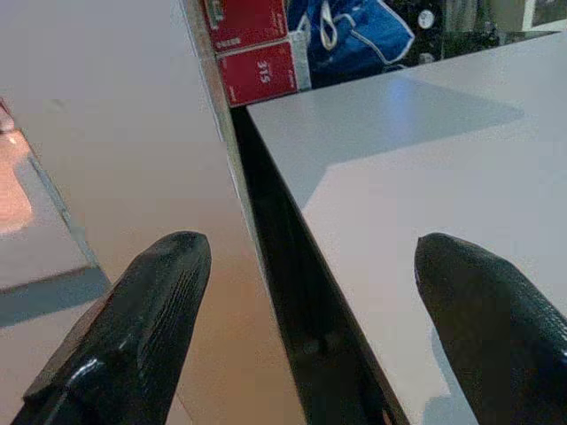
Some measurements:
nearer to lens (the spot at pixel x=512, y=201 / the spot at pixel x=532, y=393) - the spot at pixel x=532, y=393
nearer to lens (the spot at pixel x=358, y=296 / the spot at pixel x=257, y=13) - the spot at pixel x=358, y=296
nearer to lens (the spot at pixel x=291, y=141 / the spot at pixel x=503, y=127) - the spot at pixel x=503, y=127
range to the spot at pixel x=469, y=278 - 78 millimetres
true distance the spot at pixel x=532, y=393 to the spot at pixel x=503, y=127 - 416 millimetres
